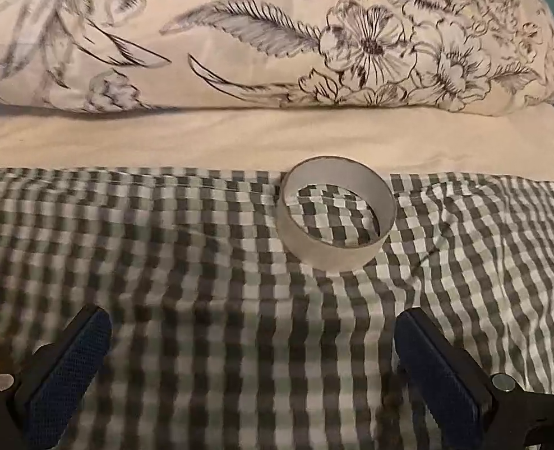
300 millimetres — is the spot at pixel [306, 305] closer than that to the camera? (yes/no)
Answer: yes
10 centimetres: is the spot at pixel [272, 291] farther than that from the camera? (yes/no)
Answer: yes
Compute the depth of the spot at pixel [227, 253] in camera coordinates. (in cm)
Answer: 22.6 centimetres or so.
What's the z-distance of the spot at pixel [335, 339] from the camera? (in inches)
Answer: 7.8 inches or so.
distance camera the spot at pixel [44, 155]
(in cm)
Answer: Estimated at 26.3 centimetres.
